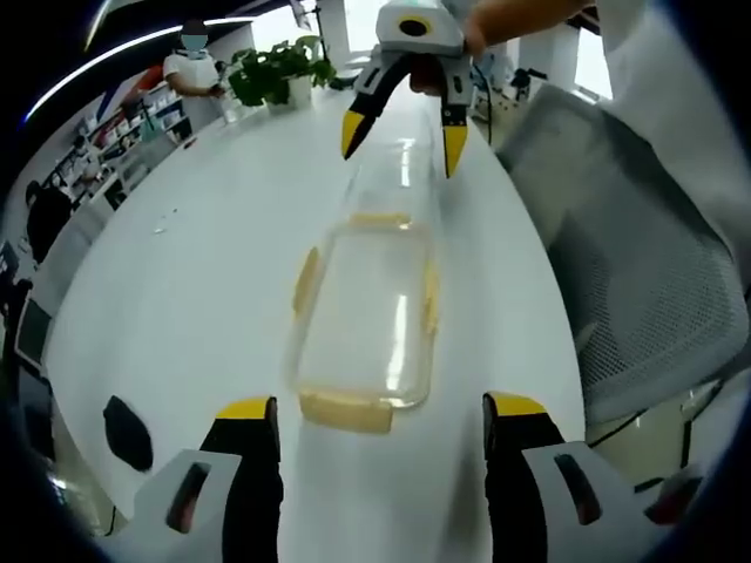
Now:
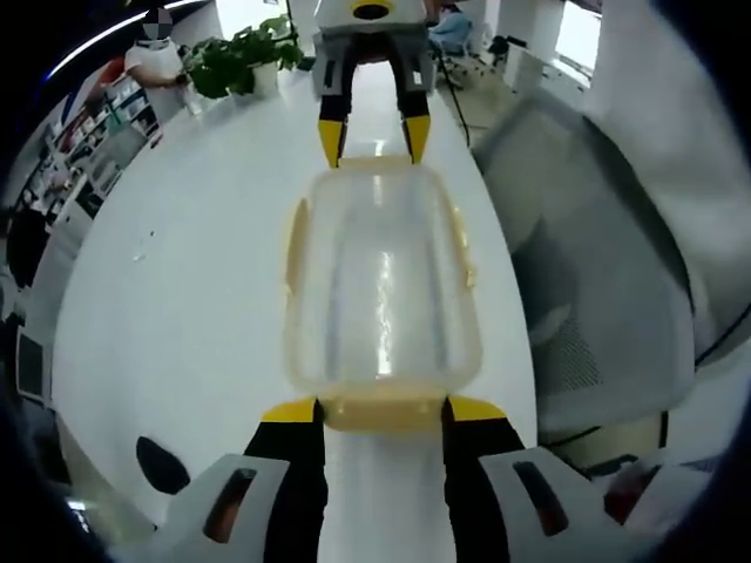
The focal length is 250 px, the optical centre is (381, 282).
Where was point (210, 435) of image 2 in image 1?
[184, 413]
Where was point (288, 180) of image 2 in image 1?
[314, 171]
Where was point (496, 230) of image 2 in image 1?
[526, 220]
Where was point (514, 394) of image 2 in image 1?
[555, 390]
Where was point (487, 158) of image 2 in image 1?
[512, 156]
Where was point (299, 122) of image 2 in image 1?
[330, 128]
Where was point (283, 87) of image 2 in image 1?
[315, 101]
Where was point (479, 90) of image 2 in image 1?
[503, 125]
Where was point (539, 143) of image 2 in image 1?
[561, 139]
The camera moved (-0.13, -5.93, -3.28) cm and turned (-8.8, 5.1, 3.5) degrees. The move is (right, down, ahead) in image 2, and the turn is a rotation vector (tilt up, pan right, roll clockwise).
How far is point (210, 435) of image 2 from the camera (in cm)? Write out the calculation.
Same point in image 1: (184, 413)
Lens distortion: too large to triangulate
Estimated depth ≈ 18.6 cm
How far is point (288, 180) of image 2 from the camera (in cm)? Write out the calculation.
Same point in image 1: (314, 171)
Lens distortion: too large to triangulate
Estimated depth ≈ 34.6 cm
